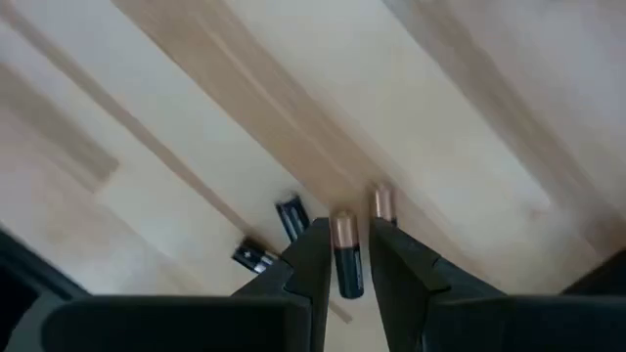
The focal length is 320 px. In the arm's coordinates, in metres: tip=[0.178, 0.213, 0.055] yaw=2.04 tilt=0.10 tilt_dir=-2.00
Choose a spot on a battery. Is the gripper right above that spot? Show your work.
Battery: pixel (347, 256)
Spot straight below the gripper: (344, 181)
Gap right in the image ≈ 0.003 m
Gap up in the image ≈ -0.041 m
Image right, in the arm's axes = (cos(yaw), sin(yaw)) = (cos(2.04), sin(2.04)) = (-0.452, 0.892)
Image up, in the arm's axes = (-sin(yaw), cos(yaw)) = (-0.892, -0.452)
Move = gap right · image right + gap up · image up = 0.003 · (-0.452, 0.892) + (-0.041) · (-0.892, -0.452) = (0.035, 0.021) m
Goal = tip + move = (0.178, 0.213) + (0.035, 0.021) = (0.213, 0.234) m
Length of the move = √(0.035² + 0.021²) = 0.041 m
Lined up (within 0.02 m)? 0.041 ≥ 0.02, so no
